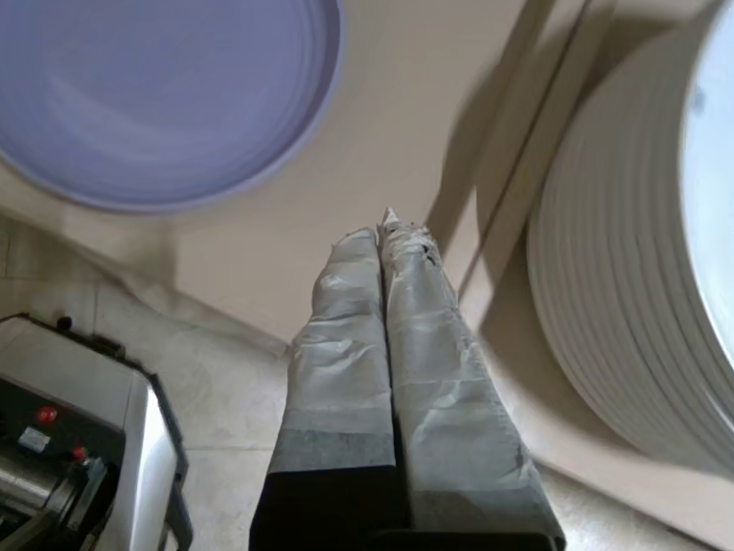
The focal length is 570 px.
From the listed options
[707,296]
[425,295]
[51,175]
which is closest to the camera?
[425,295]

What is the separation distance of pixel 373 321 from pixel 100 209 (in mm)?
219

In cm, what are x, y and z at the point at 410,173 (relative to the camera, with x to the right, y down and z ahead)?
(2.3, -5.6, 31.8)

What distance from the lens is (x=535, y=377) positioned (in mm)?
319

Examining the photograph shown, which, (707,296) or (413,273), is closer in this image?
(413,273)

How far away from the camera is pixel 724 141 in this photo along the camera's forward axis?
0.21m

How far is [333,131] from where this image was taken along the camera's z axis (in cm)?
31.3

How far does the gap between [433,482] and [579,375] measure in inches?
9.40

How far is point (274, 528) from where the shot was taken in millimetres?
71

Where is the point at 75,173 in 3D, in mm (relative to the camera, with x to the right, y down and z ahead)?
(-146, -51, 278)

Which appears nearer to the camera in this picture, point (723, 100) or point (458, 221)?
point (723, 100)

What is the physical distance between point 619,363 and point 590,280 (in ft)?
0.12

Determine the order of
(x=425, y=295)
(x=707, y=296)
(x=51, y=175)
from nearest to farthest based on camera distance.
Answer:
(x=425, y=295) < (x=707, y=296) < (x=51, y=175)

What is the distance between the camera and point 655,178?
8.48 inches

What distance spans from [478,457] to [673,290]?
0.529ft

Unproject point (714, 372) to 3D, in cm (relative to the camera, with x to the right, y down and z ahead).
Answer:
(12.1, 3.4, 20.7)

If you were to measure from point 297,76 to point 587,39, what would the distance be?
158 mm

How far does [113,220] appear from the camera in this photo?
290 mm

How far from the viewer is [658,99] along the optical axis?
0.23m

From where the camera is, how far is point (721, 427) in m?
0.22

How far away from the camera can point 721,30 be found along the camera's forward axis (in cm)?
21.1

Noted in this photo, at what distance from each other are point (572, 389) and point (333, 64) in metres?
0.22
